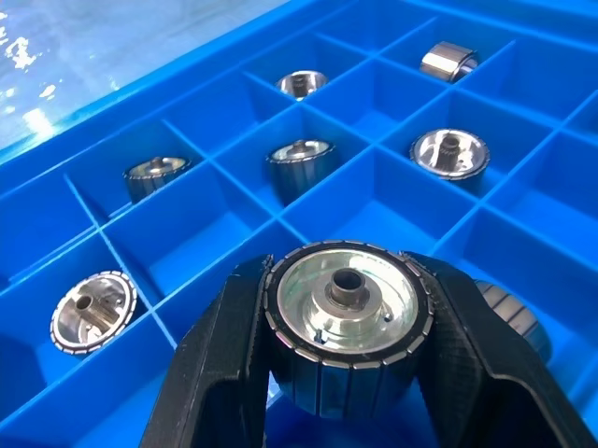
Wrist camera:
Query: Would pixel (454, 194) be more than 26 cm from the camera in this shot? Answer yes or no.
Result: no
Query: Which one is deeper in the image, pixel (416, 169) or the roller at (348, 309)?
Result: pixel (416, 169)
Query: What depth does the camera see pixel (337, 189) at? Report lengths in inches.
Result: around 6.4 in
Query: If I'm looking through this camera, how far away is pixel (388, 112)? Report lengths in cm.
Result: around 21.4 cm
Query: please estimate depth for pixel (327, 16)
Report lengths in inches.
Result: around 8.5 in
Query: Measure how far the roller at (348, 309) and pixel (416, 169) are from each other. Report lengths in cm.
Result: around 10.0 cm
